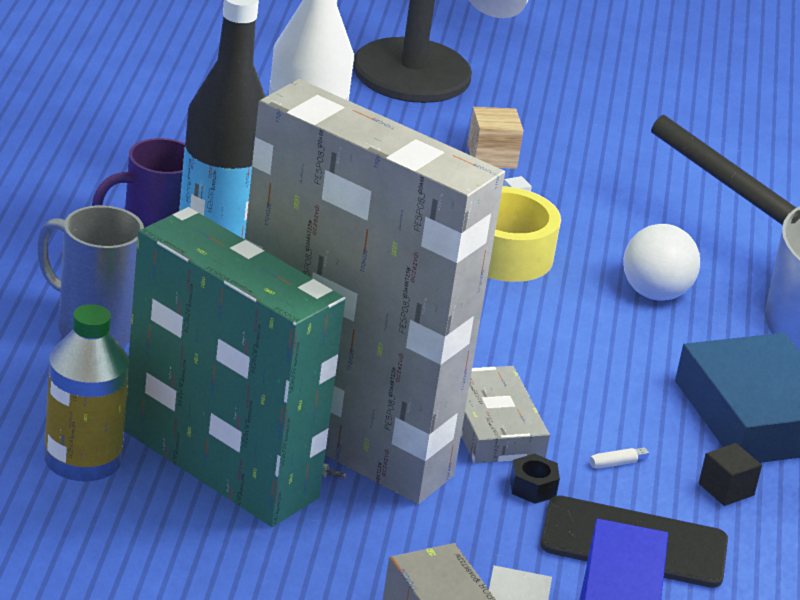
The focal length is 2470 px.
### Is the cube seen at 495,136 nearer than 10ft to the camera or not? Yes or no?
yes

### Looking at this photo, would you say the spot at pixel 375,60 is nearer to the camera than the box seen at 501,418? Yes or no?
no

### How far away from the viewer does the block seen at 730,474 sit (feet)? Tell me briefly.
About 6.9ft.

